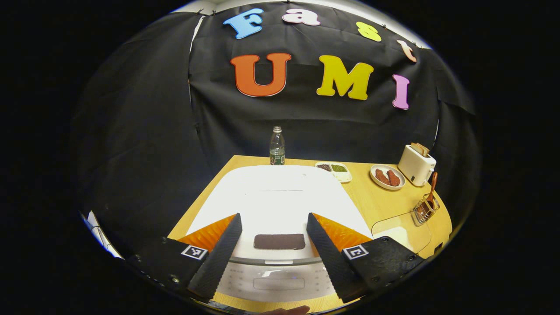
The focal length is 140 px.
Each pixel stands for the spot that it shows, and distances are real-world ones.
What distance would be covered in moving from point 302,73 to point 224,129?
0.562 m

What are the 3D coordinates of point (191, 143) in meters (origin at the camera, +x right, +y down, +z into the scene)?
(-0.528, -0.110, 0.721)

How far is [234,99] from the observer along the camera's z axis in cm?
66.3

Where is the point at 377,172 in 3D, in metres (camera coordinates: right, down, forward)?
(0.476, 0.068, 0.552)

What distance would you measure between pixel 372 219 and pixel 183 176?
0.953 meters

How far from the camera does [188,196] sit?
0.746 meters

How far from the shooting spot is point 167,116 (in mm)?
516

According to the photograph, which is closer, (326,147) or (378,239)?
(378,239)

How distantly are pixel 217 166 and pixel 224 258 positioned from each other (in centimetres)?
89.6

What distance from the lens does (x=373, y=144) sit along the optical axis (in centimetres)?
76.0

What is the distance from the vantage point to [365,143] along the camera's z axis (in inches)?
30.12

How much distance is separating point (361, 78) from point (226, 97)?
2.479 feet

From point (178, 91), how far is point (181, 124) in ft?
0.734

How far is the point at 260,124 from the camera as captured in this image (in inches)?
28.99

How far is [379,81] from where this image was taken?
20.85 inches

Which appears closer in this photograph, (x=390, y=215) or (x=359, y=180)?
(x=390, y=215)

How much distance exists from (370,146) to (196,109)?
112.0 centimetres

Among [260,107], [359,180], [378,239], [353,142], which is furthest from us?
[353,142]

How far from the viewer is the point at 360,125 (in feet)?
2.331

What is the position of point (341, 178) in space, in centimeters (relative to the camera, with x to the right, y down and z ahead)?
(25.9, 8.7, 53.5)

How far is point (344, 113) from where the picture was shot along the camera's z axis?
0.682 meters

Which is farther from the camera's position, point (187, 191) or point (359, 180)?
point (187, 191)

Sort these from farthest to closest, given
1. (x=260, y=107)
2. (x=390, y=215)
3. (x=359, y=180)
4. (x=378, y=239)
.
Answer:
(x=260, y=107) → (x=359, y=180) → (x=390, y=215) → (x=378, y=239)
